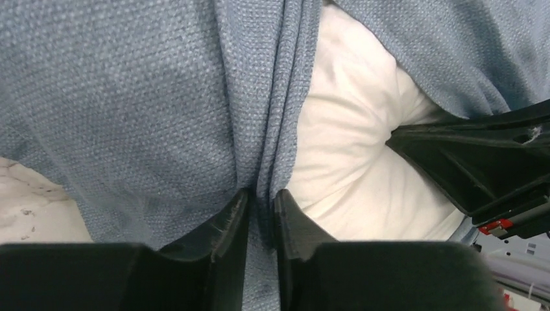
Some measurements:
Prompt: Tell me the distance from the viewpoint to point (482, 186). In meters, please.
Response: 0.192 meters

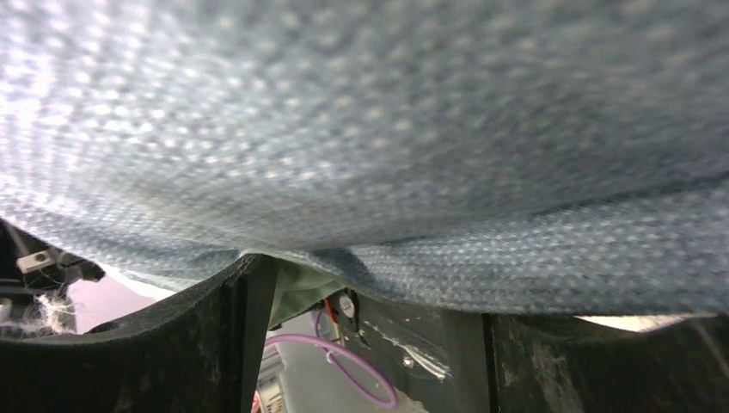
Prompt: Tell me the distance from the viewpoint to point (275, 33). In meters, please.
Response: 0.046 meters

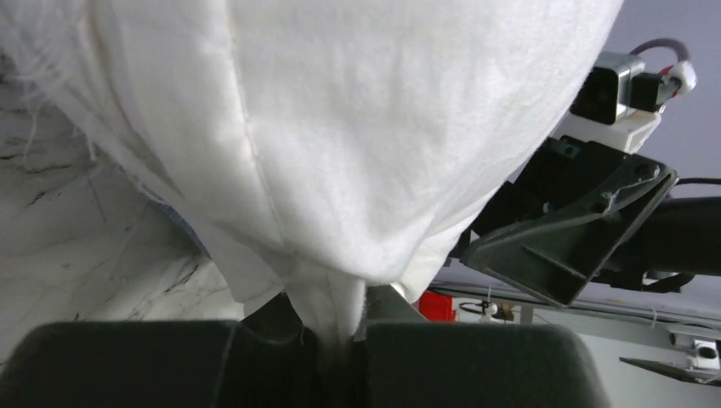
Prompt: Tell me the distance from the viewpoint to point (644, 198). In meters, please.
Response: 0.208 meters

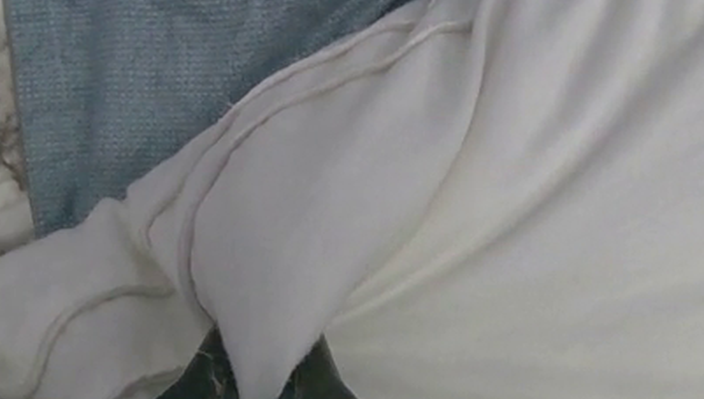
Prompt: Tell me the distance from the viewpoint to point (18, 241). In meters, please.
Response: 0.320 meters

